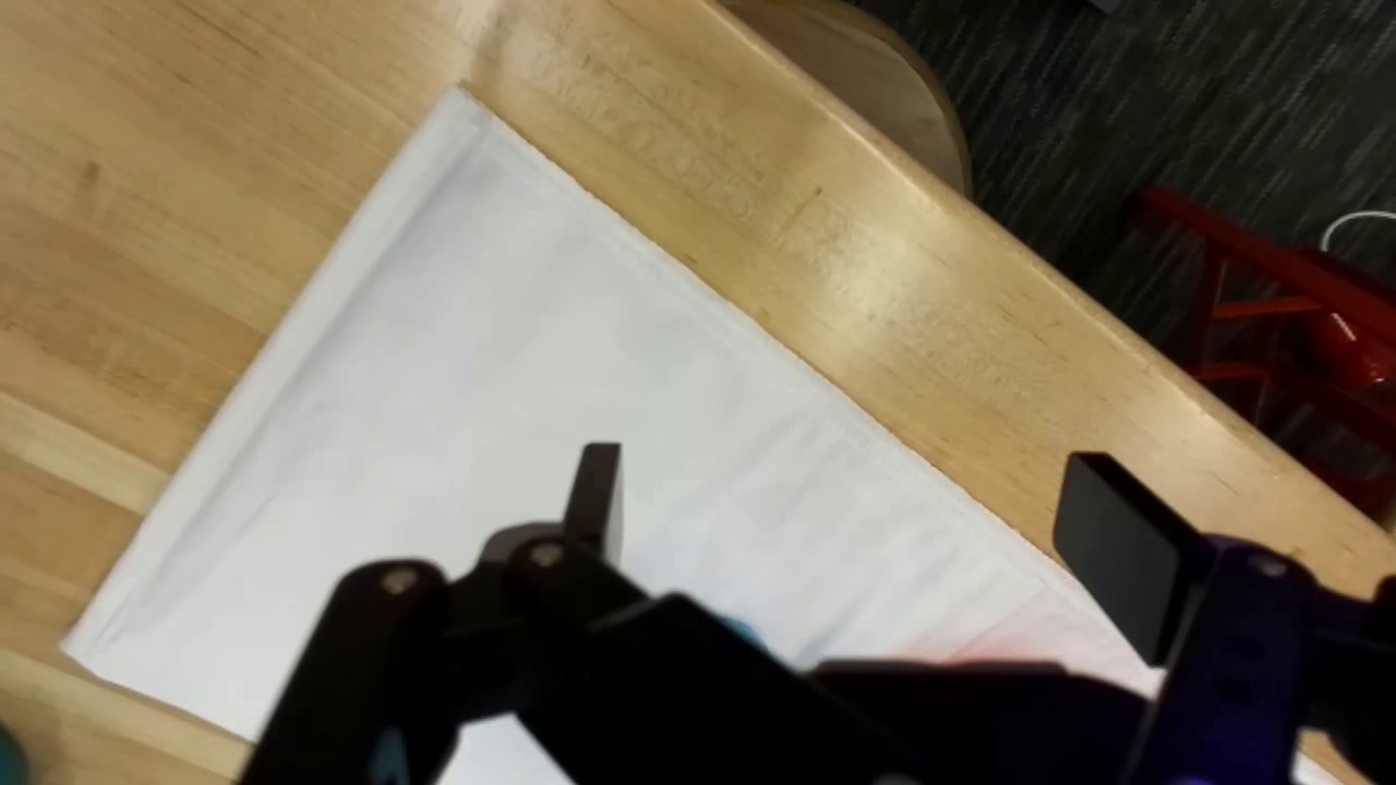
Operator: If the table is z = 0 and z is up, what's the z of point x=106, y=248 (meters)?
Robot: 0.000
